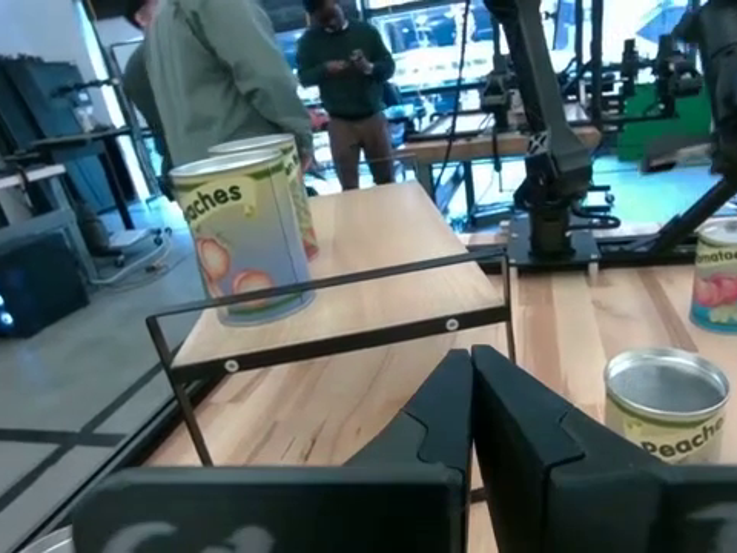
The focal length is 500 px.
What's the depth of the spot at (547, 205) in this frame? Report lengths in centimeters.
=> 63.6 cm or so.
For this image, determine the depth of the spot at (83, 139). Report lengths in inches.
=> That's 143.1 in.
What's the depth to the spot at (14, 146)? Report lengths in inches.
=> 151.4 in.
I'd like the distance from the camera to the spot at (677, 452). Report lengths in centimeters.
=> Roughly 25.4 cm from the viewpoint.
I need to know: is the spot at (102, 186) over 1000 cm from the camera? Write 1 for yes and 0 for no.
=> 0
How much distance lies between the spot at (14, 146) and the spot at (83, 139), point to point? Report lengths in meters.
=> Around 0.618 m, point to point.
